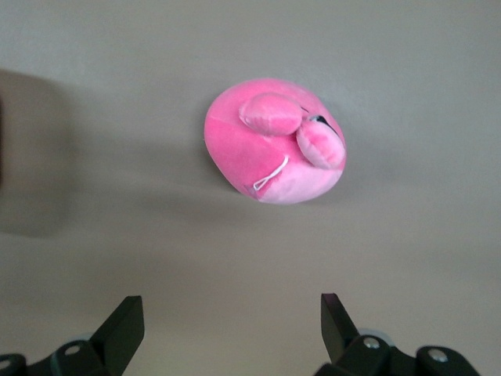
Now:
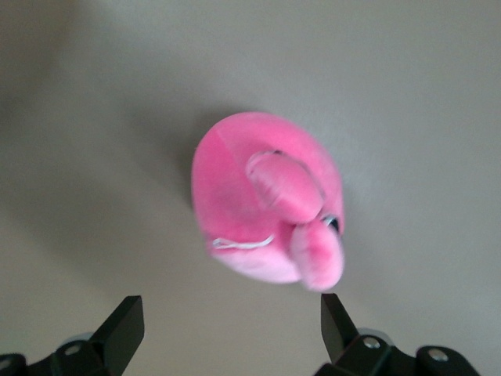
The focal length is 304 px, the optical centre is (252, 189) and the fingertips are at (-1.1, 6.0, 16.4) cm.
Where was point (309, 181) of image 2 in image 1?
[283, 98]
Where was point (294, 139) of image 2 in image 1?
[264, 86]
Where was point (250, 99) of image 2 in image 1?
[220, 84]
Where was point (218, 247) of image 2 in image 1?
[258, 189]
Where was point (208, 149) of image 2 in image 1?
[212, 131]
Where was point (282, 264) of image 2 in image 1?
[307, 171]
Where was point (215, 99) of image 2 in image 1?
[196, 101]
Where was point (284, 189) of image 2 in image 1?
[269, 113]
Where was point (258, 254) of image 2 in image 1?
[286, 173]
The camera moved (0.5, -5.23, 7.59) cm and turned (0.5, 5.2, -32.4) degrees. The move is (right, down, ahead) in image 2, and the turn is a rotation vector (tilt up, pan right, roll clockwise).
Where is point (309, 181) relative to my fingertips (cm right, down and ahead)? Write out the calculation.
Same point in image 1: (283, 98)
Lens distortion: small
Without the rotation = (283, 98) rotated by (-0.5, -5.2, 32.4) degrees = (299, 125)
Disparity in y = 125 − 181 = -56 px
Pixels from centre = 125 − 189 = -64 px
Depth = (focal length × move down − pixels from centre × move ahead) / disparity = (304 × (-5.23) − (-64) × 7.59) / (-56) = (-1589.92 − (-485.76)) / (-56) = -1104.16 / (-56) = 19.7 cm
Right of the camera = (x − centre x) × depth / focal length = (309 − 252) × 19.7 / 304 = 3.7 cm
Down from the camera = (y − centre y) × depth / focal length = (181 − 189) × 19.7 / 304 = -0.5 cm
Offset = (right, down, depth) − fingertips = (3.7, -0.5, 19.7) − (-1.1, 6.0, 16.4) = (4.8, -6.5, 3.3) cm
Would closing now pinch that exact spot? no
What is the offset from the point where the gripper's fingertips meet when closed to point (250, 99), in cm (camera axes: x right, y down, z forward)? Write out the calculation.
Same point in image 1: (220, 84)
Lens distortion: small
Without the rotation = (220, 84) rotated by (-0.5, -5.2, 32.4) degrees = (254, 78)
Disparity in y = 78 − 99 = -21 px
Pixels from centre = 78 − 189 = -111 px
Depth = (focal length × move down − pixels from centre × move ahead) / disparity = (304 × (-5.23) − (-111) × 7.59) / (-21) = (-1589.92 − (-842.49)) / (-21) = -747.43 / (-21) = 35.6 cm
Right of the camera = (x − centre x) × depth / focal length = (250 − 252) × 35.6 / 304 = -0.2 cm
Down from the camera = (y − centre y) × depth / focal length = (99 − 189) × 35.6 / 304 = -10.5 cm
Offset = (right, down, depth) − fingertips = (-0.2, -10.5, 35.6) − (-1.1, 6.0, 16.4) = (0.9, -16.5, 19.2) cm
Would closing now pinch that exact spot? no
